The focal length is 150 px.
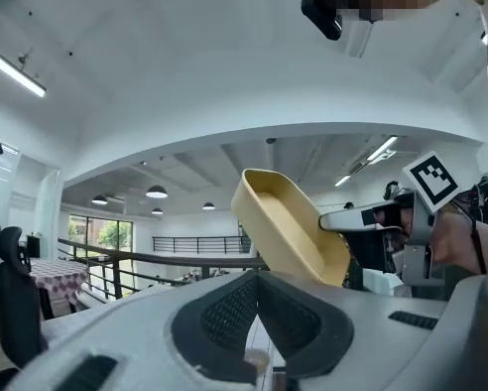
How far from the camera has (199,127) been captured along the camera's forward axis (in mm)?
1355

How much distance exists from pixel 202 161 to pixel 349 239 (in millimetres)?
4800

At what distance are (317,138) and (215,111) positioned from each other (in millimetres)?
3003

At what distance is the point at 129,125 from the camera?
163.8 centimetres

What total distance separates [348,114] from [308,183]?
500.4cm

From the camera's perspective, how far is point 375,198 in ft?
13.316

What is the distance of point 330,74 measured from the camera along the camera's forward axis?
1187 millimetres

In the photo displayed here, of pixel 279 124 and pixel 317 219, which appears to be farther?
pixel 279 124

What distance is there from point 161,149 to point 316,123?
5.144 ft

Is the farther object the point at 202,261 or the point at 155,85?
the point at 155,85

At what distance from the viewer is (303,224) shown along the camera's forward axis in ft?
0.753

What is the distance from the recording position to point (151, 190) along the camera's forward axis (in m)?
3.087

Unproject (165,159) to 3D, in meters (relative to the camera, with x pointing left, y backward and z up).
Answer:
(2.293, -4.037, 1.019)

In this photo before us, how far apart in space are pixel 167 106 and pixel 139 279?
7.220 meters

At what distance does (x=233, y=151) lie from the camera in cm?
425.8

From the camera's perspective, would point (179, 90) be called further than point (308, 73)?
Yes

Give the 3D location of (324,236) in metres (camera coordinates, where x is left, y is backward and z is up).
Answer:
(-0.120, -0.202, -0.062)

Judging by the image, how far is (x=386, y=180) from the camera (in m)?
3.493

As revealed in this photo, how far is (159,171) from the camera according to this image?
15.244ft

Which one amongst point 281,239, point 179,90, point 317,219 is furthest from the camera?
point 179,90

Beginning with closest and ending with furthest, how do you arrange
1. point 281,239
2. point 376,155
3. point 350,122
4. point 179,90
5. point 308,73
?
point 281,239
point 350,122
point 308,73
point 179,90
point 376,155

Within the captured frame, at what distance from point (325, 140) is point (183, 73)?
10.700 feet

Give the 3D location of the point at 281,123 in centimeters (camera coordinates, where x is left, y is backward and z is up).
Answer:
(-31.5, -119.0, 62.4)
